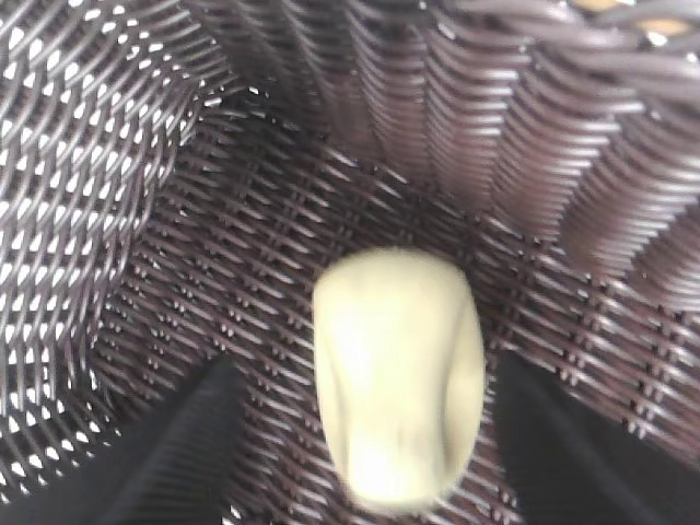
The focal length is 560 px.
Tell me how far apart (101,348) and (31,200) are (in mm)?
58

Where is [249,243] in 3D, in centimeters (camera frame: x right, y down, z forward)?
(-3.5, -0.2, 18.7)

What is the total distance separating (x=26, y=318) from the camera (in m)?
0.17

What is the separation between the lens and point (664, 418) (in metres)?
0.17

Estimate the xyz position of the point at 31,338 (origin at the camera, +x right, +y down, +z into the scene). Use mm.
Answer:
(-102, 28, 178)

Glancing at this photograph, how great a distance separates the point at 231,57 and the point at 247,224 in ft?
0.17

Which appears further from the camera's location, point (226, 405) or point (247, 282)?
point (247, 282)

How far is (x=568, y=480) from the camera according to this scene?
0.273 feet

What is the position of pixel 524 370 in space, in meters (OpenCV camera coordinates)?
(0.032, 0.023, 0.106)

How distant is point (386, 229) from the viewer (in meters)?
0.18

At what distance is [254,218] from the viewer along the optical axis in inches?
7.36

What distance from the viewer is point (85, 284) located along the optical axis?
0.19 meters

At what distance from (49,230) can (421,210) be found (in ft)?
0.37

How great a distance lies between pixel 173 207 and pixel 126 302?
0.04 metres

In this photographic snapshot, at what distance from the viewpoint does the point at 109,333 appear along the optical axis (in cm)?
19.2

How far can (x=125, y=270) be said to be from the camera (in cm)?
19.3

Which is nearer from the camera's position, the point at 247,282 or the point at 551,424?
the point at 551,424

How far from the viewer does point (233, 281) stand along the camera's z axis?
0.19 m

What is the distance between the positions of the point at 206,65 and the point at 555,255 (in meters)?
0.12

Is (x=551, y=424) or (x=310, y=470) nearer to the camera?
(x=551, y=424)

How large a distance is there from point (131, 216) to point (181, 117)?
0.121ft
